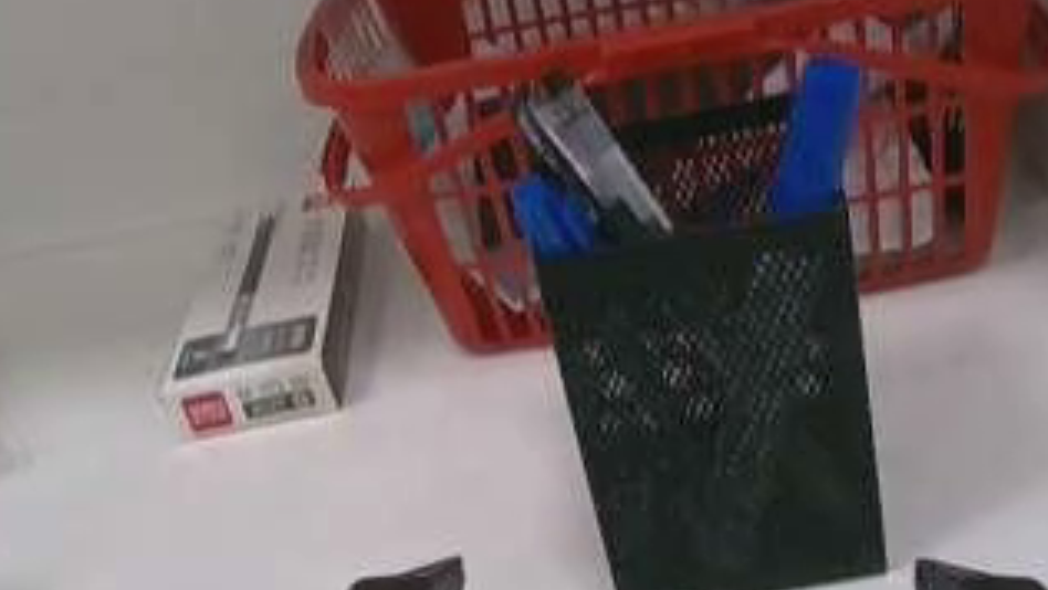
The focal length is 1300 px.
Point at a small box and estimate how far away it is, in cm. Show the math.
Pixel: (266, 333)
Edges: (191, 314), (350, 330)
Size in pixels = √((350 − 191)² + (330 − 314)²) = 160 px
Real size ≈ 5.9 cm
Distance from the camera = focal length × real size ÷ size in pixels = 1300 × 5.9 ÷ 160 = 47.9 cm
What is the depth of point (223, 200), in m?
0.571
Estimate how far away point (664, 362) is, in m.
0.288
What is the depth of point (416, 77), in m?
0.369
